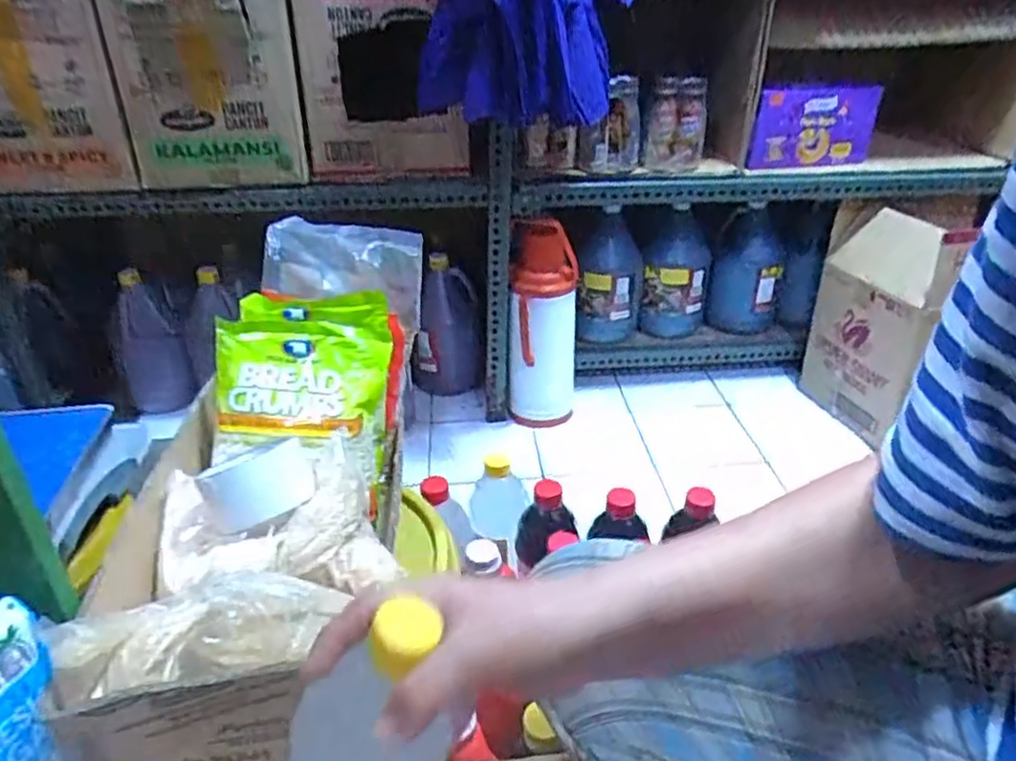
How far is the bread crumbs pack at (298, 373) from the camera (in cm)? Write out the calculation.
Edges: (216, 361), (404, 361)
Actual size ≈ 17.1 cm
Size in pixels = 404 - 216 = 188 px
Focal length ≈ 700 px
Depth = focal length × actual size / size in pixels = 700 × 17.1 / 188 = 63.7 cm
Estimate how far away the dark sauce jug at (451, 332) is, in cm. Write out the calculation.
Edges: (446, 253), (445, 395)
Actual size ≈ 29.8 cm
Size in pixels = √((446 - 445)² + (395 - 253)²) = 142 px
Depth = focal length × actual size / size in pixels = 700 × 29.8 / 142 = 146.9 cm
